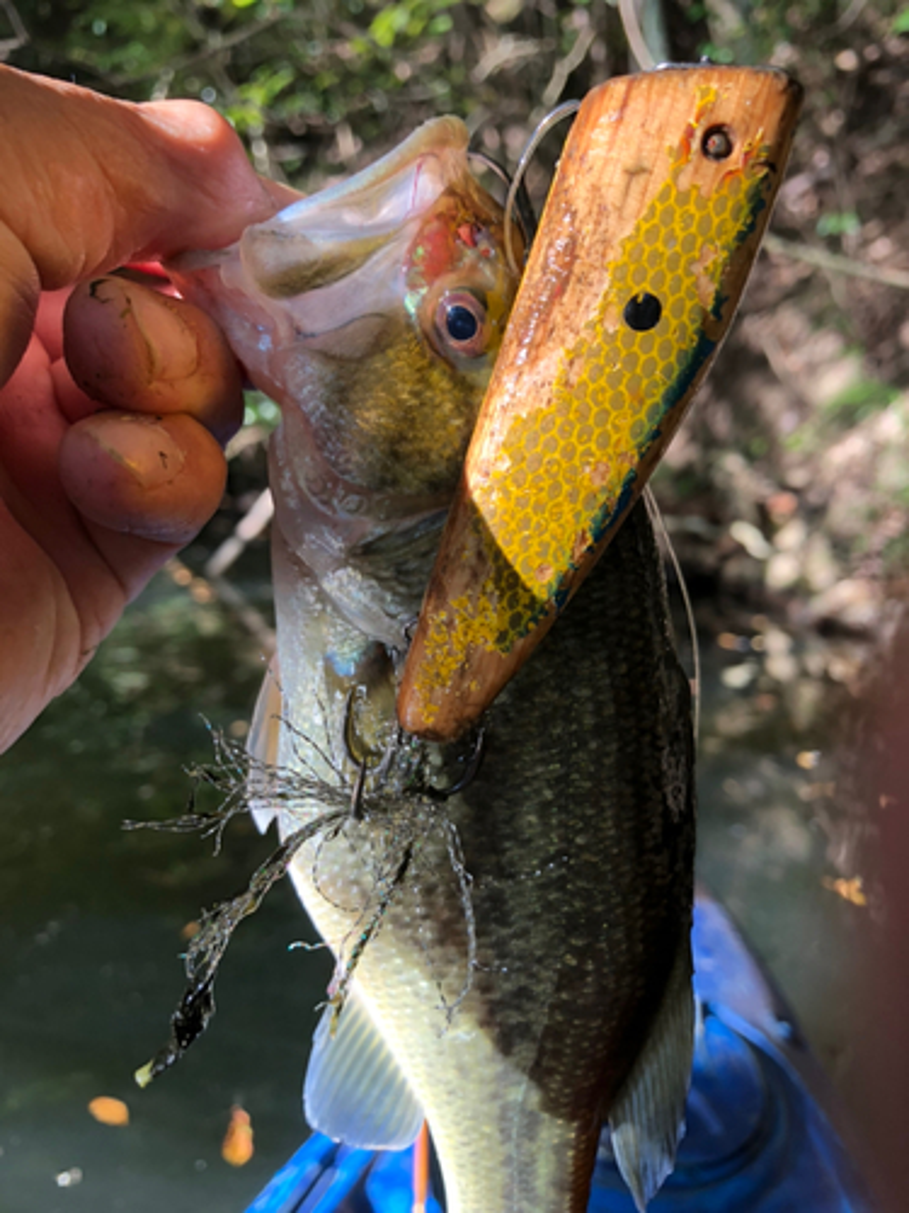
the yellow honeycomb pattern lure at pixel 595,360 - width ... 0.03 m
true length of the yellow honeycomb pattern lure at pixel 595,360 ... 0.10 m
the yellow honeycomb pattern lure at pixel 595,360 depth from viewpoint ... 0.15 m
